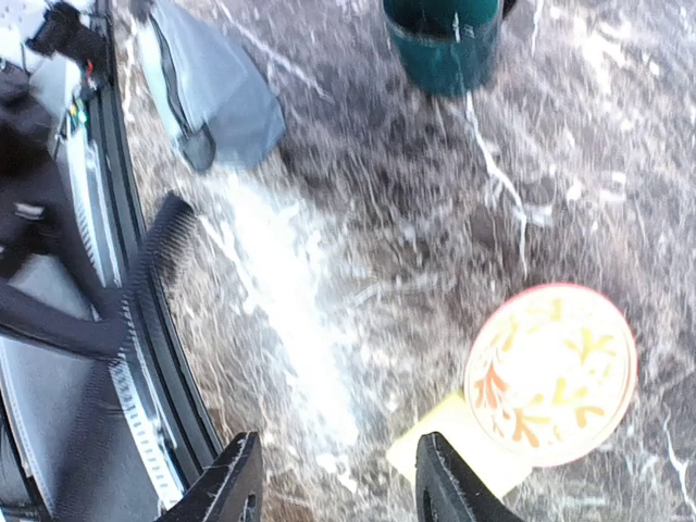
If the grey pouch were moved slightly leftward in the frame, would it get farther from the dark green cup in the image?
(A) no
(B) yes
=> B
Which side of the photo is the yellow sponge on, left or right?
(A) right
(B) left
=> A
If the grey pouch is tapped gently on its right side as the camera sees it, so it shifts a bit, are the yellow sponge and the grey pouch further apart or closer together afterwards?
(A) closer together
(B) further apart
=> B
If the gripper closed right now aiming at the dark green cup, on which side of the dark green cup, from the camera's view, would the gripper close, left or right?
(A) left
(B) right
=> A
